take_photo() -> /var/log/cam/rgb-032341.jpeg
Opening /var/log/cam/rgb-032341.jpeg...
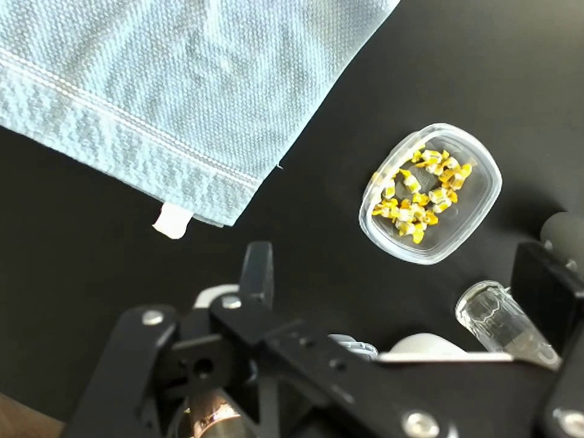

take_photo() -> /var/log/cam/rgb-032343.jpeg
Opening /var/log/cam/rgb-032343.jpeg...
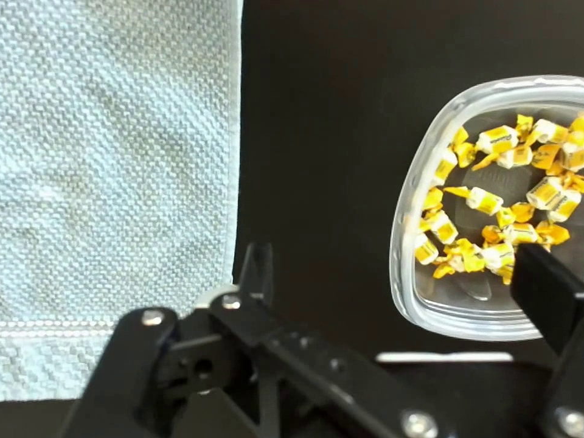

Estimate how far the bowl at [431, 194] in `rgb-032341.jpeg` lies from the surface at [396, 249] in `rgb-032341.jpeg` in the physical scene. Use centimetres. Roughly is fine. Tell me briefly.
Looks like 10 cm.

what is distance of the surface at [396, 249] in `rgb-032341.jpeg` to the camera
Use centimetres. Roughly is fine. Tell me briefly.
65 cm, roughly.

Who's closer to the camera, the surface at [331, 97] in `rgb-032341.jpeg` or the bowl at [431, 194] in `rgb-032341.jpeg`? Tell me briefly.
The nearer one is the surface at [331, 97] in `rgb-032341.jpeg`.

